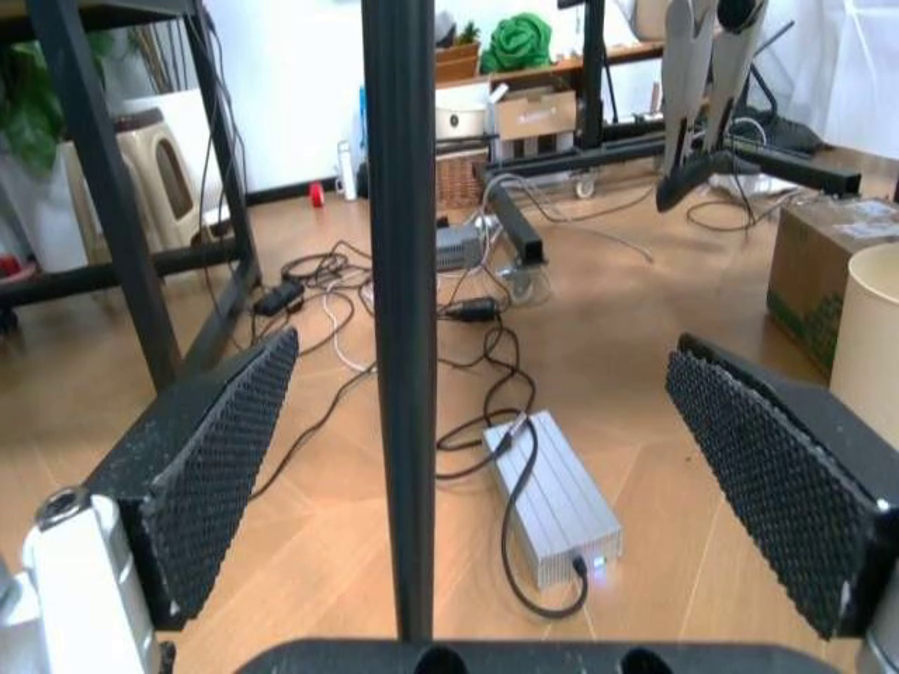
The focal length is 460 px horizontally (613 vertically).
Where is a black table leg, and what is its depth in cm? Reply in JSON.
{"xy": [398, 337], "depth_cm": 32.2}
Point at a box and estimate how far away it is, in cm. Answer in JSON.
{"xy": [822, 230], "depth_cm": 91.5}
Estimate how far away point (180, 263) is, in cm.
154.3
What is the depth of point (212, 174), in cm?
206.1
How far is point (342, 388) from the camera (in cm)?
108.1
